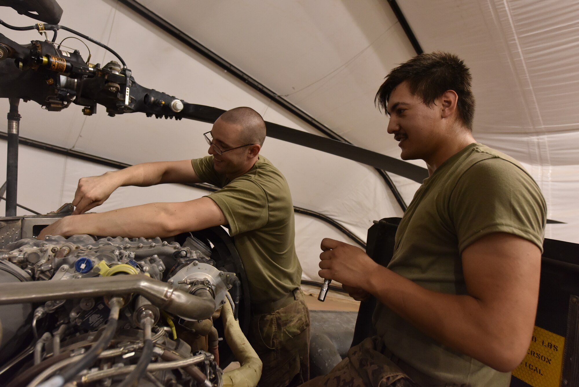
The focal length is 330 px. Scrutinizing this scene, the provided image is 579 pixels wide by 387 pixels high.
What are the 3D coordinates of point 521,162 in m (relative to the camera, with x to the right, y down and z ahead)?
(1.97, -0.26, 2.82)

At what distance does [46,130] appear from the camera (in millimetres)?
2514

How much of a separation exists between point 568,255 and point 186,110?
1600 millimetres

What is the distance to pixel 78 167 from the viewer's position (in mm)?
2713

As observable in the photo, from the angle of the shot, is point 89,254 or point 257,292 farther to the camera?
point 257,292

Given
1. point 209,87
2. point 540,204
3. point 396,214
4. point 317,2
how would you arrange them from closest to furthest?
1. point 540,204
2. point 317,2
3. point 209,87
4. point 396,214

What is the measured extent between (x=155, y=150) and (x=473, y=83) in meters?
2.59

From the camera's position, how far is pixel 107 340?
1.53 ft

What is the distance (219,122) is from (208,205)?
438mm

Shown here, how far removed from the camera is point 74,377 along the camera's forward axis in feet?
1.52

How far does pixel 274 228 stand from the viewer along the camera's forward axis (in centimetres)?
132

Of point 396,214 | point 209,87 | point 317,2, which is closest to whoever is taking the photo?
point 317,2

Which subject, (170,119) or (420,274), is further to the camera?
(170,119)

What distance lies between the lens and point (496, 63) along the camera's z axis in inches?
87.0

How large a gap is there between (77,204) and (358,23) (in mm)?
2104

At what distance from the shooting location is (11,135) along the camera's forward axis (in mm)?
1246

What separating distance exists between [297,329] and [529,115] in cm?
234

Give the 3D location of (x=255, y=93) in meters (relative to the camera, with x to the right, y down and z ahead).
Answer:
(-0.30, -0.87, 2.89)

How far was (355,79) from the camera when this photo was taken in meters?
2.70

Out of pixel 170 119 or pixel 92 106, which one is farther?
pixel 170 119

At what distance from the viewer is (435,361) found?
2.36ft

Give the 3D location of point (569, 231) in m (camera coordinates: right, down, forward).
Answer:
(2.29, 0.31, 2.72)

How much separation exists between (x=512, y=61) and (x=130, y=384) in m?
2.64
